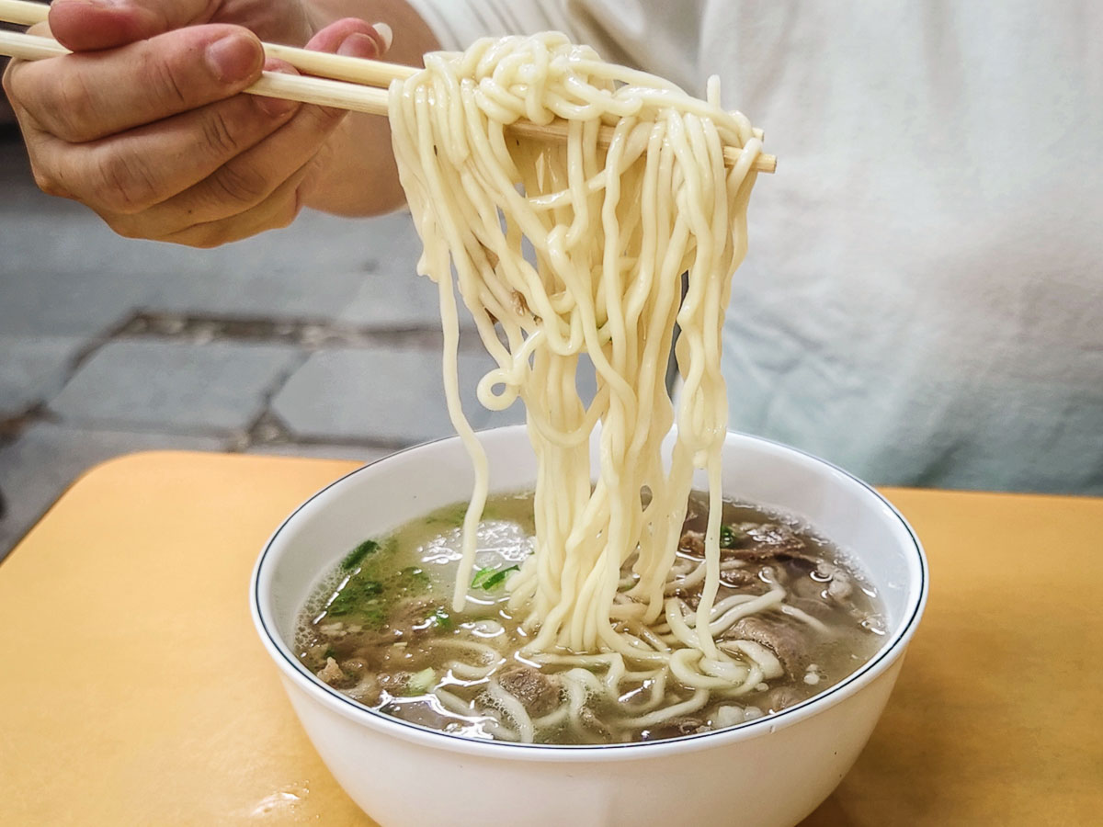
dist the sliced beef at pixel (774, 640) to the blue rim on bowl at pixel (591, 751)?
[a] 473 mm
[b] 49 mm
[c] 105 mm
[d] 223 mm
[c]
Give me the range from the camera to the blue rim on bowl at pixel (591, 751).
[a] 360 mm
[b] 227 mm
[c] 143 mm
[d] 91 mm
[a]
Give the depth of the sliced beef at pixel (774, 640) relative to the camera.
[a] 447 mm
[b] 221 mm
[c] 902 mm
[a]
